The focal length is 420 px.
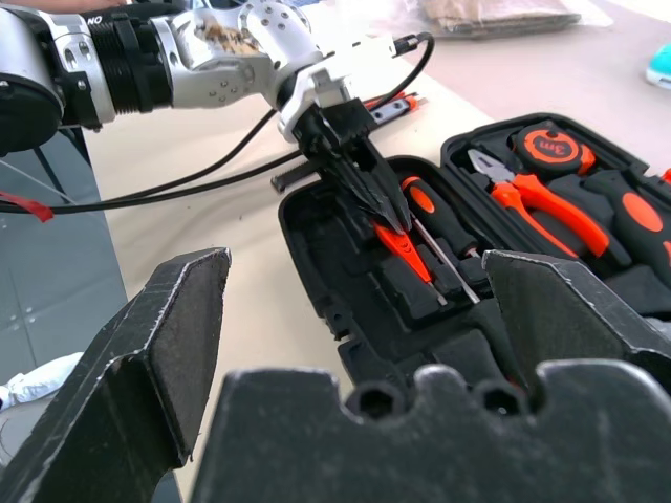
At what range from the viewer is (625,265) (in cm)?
27.8

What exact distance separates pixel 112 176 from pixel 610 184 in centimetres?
42.4

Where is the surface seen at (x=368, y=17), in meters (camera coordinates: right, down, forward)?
(0.051, -0.333, 0.596)

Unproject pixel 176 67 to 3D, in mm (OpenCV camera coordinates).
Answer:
(-102, -119, 271)

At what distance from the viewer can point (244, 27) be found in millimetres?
290

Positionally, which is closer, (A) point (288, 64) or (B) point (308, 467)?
(B) point (308, 467)

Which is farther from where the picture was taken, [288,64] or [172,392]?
[288,64]

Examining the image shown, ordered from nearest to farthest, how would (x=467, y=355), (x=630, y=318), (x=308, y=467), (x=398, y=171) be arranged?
(x=308, y=467) → (x=630, y=318) → (x=467, y=355) → (x=398, y=171)

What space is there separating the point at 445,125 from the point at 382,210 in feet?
0.607

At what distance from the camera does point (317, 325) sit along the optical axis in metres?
0.279

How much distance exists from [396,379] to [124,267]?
0.721 ft

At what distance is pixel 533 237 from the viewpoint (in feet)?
0.950

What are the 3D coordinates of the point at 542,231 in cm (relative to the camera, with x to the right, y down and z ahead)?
(14.8, -1.3, 29.3)

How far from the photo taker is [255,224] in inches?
13.44

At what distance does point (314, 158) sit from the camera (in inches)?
11.95

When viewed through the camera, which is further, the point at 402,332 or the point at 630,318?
the point at 402,332

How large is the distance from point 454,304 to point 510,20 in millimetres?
457

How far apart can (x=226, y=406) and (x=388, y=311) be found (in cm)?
23.5

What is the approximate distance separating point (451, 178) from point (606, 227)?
0.377 feet

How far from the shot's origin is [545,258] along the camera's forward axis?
0.272 feet

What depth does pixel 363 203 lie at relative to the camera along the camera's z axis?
29.6 centimetres

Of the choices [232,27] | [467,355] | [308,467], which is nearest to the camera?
[308,467]

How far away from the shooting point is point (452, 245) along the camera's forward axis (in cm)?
29.5
